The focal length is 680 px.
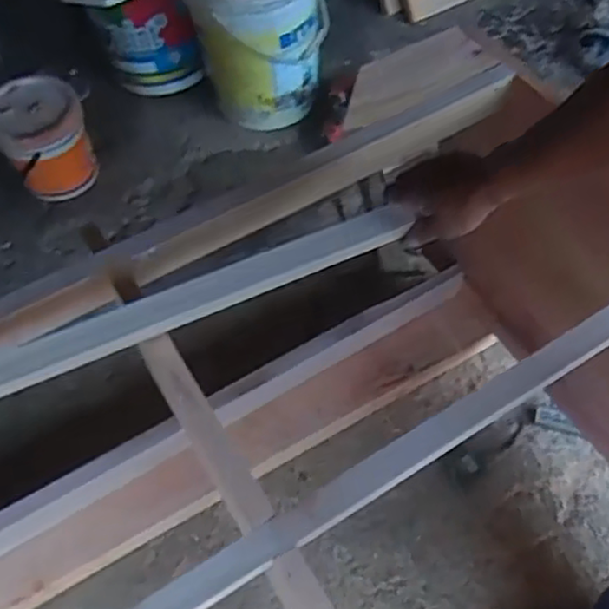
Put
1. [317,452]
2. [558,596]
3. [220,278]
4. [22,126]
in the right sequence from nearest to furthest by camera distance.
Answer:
[220,278] → [558,596] → [317,452] → [22,126]

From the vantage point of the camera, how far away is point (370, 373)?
1264 mm

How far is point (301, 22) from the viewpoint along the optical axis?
1535 millimetres

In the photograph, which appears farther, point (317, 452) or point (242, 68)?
point (242, 68)

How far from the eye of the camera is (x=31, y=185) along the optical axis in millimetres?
1515

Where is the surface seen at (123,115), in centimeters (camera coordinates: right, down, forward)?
(-42.6, -44.4, 166.9)

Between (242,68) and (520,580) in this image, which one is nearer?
(520,580)

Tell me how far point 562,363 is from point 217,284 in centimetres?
35.9

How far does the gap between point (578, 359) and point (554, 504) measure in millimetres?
614

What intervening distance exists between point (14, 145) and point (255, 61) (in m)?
0.54

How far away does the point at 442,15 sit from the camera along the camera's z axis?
1.90 m

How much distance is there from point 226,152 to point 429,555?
1.04 metres

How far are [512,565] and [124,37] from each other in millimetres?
1409

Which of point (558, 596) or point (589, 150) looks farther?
point (558, 596)

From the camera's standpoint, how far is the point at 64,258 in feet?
5.00

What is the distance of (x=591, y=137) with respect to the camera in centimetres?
52.3

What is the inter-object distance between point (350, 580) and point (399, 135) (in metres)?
0.73

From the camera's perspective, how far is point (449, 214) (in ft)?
2.23

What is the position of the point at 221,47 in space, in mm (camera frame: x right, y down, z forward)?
(-173, -544, 1492)

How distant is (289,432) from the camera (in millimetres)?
1201

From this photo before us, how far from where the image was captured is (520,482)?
1.21m

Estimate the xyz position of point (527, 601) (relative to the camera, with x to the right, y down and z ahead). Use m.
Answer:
(0.370, 0.492, 1.074)

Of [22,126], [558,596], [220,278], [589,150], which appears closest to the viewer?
[589,150]
